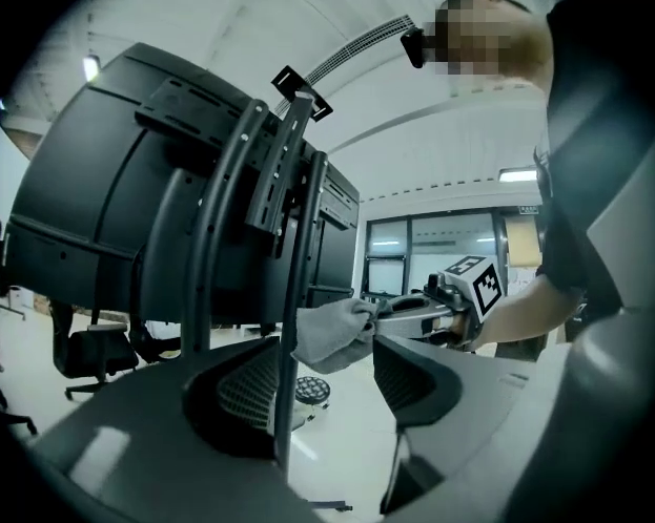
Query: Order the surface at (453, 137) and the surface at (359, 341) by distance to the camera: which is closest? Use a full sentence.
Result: Out of the surface at (453, 137) and the surface at (359, 341), closest to the camera is the surface at (359, 341).
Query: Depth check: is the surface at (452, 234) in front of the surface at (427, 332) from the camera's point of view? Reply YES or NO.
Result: NO
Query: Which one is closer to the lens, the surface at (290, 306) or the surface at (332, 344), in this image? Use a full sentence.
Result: In the depth comparison of the surface at (290, 306) and the surface at (332, 344), the closer one is the surface at (332, 344).
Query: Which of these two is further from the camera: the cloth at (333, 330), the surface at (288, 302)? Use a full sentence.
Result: When the cloth at (333, 330) and the surface at (288, 302) are compared by camera distance, the farther is the surface at (288, 302).
